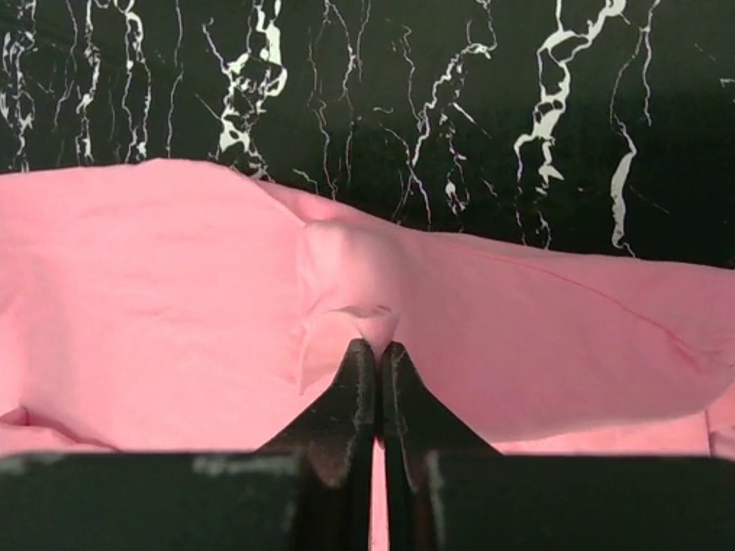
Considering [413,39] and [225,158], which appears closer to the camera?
[413,39]

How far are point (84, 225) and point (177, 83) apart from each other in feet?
0.466

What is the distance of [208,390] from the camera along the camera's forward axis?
0.419 m

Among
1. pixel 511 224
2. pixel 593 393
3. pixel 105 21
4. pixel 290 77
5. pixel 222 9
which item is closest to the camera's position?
pixel 593 393

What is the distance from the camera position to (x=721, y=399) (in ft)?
0.857

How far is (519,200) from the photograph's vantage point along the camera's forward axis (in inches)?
12.36

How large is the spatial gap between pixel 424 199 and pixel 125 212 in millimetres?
251

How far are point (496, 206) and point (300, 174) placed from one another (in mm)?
136

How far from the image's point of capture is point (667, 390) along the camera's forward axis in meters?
0.258

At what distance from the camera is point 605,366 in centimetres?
26.6

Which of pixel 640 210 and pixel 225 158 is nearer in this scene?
pixel 640 210

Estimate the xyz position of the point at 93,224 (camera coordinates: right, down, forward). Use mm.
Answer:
(-223, -42, 468)

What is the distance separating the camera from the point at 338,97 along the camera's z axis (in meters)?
0.367

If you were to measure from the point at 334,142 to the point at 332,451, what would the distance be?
0.311 meters

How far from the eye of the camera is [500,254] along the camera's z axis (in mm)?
294

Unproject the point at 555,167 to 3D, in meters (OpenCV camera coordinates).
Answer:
(0.102, -0.059, 0.305)

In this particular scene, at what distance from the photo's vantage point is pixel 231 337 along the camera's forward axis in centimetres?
40.8

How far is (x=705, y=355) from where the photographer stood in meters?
0.257

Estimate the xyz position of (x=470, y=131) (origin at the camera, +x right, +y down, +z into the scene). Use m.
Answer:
(0.060, -0.083, 0.327)

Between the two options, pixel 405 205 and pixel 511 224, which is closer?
pixel 511 224

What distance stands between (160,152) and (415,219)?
0.727 feet

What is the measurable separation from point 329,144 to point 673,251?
21.3cm

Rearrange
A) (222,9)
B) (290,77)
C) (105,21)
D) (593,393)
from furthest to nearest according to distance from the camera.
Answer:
1. (105,21)
2. (222,9)
3. (290,77)
4. (593,393)
